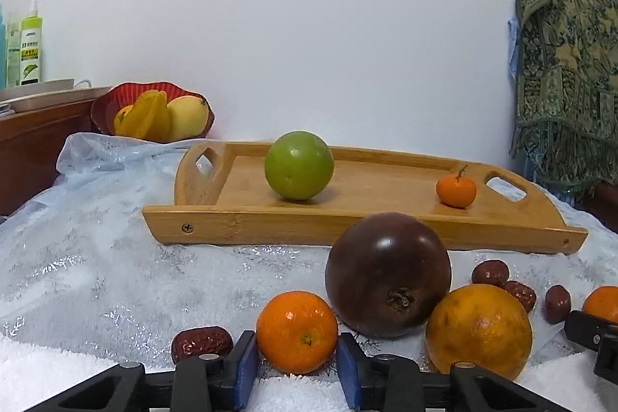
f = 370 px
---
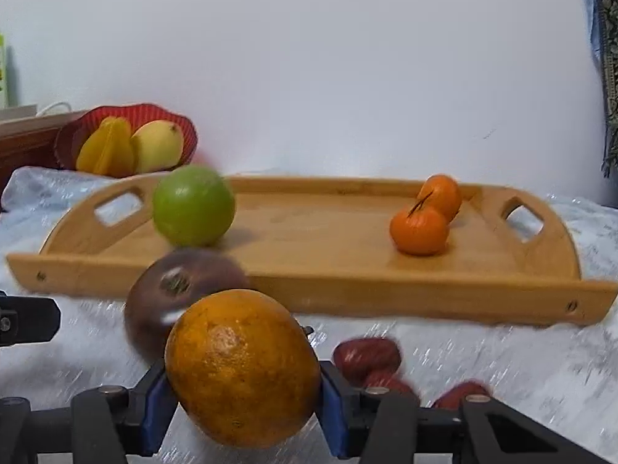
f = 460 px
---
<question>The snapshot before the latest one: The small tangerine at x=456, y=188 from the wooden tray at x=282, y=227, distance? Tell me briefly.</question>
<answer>Estimated: 18.5 centimetres.</answer>
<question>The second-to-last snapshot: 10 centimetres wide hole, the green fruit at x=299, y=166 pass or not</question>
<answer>yes</answer>
